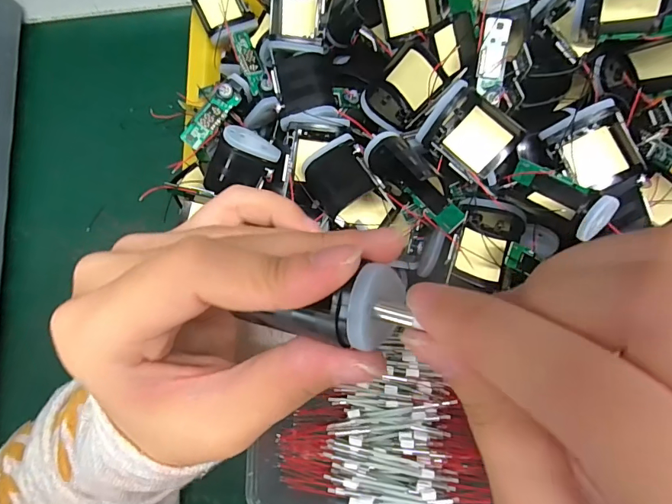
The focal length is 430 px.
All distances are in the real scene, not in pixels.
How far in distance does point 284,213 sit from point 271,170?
12.9cm

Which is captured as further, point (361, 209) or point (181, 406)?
point (361, 209)

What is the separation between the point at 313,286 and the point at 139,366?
0.166 feet

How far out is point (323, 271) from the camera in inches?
3.93

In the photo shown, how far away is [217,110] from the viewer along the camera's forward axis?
25.4 cm

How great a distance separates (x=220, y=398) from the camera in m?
0.120

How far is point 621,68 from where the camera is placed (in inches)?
9.47

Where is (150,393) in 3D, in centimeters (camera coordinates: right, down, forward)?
(-5.0, 3.8, 11.6)

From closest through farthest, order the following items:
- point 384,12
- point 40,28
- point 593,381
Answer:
point 593,381 < point 384,12 < point 40,28

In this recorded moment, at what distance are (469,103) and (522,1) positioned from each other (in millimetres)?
57

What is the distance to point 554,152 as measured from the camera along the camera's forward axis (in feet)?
0.750

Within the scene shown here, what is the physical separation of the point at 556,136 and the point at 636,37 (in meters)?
0.067

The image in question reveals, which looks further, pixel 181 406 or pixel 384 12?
pixel 384 12

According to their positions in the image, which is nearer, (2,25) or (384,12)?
(384,12)

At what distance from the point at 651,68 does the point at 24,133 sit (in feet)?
1.510

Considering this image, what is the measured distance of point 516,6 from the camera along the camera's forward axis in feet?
0.720

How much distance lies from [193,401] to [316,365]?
38mm

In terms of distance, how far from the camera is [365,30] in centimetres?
25.2

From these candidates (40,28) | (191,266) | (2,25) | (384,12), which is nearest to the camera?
(191,266)

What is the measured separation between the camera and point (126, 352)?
0.104 meters

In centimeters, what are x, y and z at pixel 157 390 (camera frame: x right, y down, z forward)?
(-4.8, 3.7, 11.6)

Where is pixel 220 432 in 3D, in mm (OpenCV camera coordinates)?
(-32, 50, 121)

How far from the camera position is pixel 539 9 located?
9.31 inches
